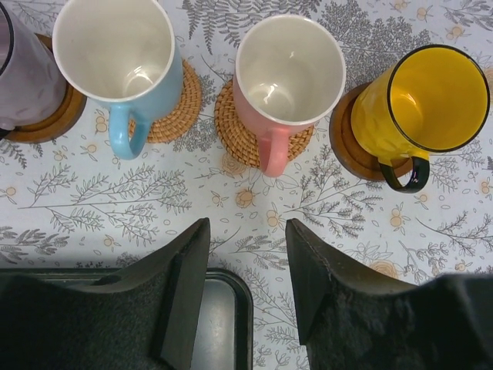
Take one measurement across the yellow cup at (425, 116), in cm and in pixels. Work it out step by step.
True span ≈ 8.5 cm
Edges: (383, 73), (456, 148)
Span in pixels = √((456 − 383)² + (148 − 73)²) = 105 px
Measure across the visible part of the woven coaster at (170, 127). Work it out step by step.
True span ≈ 7.7 cm
Edges: (164, 141), (196, 75)
Span in pixels = √((196 − 164)² + (141 − 75)²) = 73 px
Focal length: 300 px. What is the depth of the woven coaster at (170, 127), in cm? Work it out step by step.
Depth = focal length × true span ÷ span in pixels = 300 × 7.7 ÷ 73 = 31.6 cm
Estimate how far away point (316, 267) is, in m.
0.087
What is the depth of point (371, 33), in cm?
34.1
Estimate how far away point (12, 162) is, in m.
0.298
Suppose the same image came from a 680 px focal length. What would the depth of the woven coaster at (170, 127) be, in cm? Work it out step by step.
Depth = focal length × true span ÷ span in pixels = 680 × 7.7 ÷ 73 = 71.7 cm
